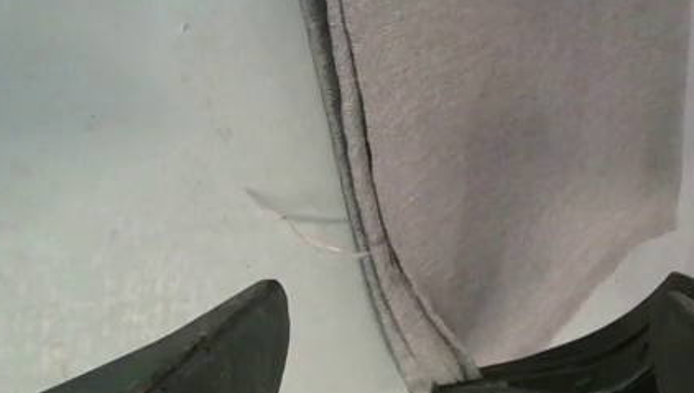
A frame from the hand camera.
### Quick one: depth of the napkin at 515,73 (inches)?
11.3 inches

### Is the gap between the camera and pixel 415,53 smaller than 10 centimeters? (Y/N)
N

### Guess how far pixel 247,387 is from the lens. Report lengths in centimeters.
12.7 centimeters

